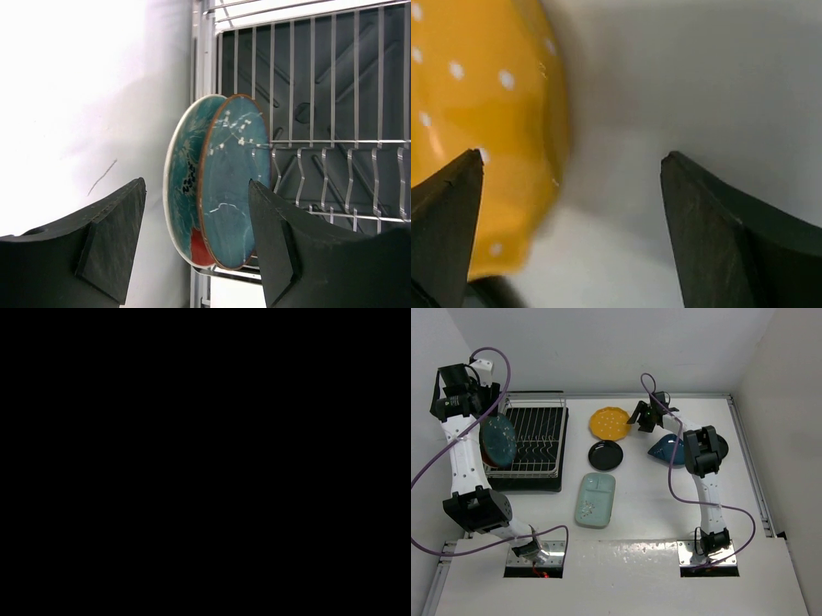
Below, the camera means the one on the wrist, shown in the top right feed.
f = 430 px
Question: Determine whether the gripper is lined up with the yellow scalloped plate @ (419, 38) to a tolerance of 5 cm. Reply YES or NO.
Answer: NO

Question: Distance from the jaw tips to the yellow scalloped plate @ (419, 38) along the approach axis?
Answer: around 68 mm

